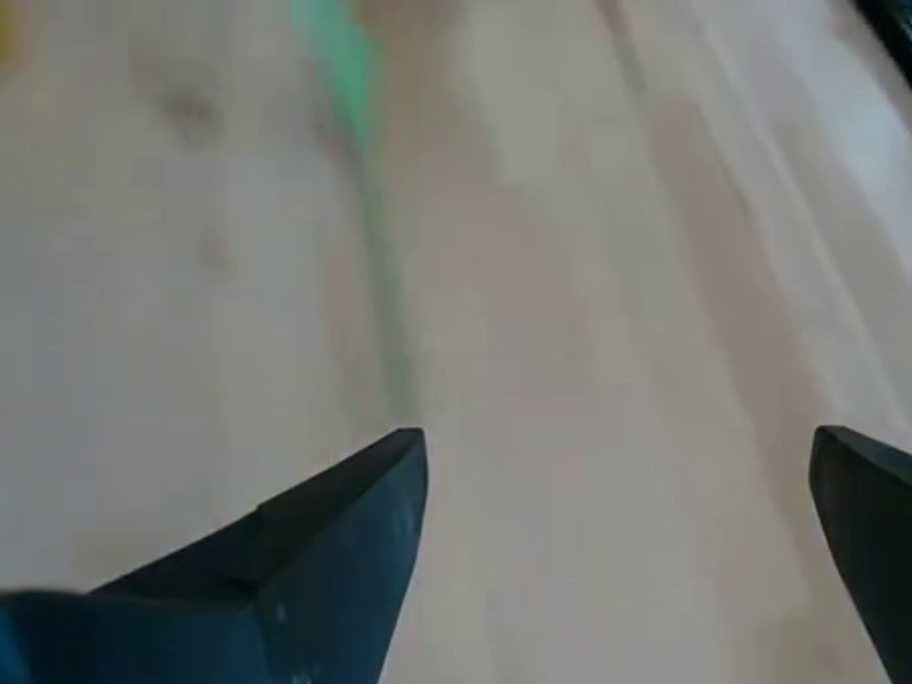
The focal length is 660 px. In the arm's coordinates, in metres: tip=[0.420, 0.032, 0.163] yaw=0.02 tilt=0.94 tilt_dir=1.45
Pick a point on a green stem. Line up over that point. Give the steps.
Green stem: at (373, 188)
Spot straight below the gripper: (494, 637)
Gap right in the image ~ -0.074 m
Gap up in the image ~ 0.209 m
Image right, in the arm's axes = (cos(yaw), sin(yaw)) = (cos(0.02), sin(0.02)) = (1.000, 0.020)
Image up, in the arm's axes = (-sin(yaw), cos(yaw)) = (-0.020, 1.000)
Move = gap right * image right + gap up * image up = -0.074 * (1.000, 0.020) + 0.209 * (-0.020, 1.000) = (-0.078, 0.208) m
Goal = tip + move = (0.420, 0.032) + (-0.078, 0.208) = (0.342, 0.240) m
Length of the move = sqrt((-0.078)**2 + 0.208**2) = 0.222 m
Lined up before the move (within 0.02 m)? 0.222 >= 0.02, so no
